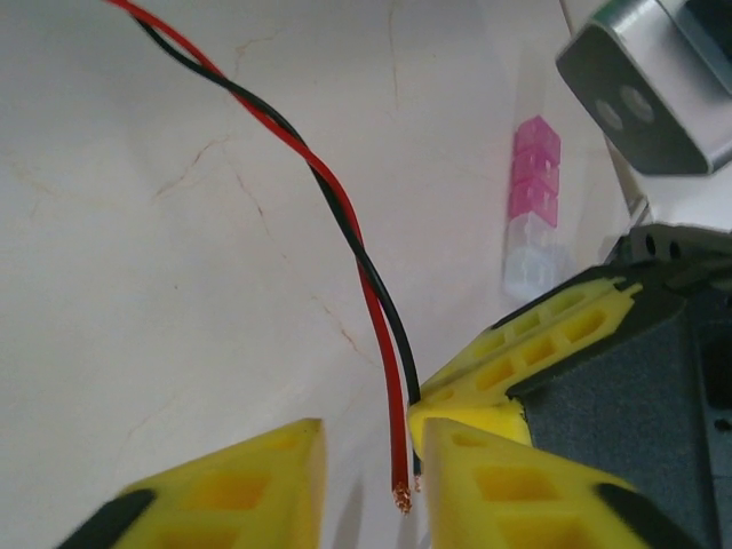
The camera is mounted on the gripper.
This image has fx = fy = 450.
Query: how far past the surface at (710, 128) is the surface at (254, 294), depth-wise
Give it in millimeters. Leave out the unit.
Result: 111
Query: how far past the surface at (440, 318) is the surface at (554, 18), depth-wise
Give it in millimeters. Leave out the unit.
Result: 178
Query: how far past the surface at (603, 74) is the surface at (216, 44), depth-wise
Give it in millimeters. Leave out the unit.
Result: 102
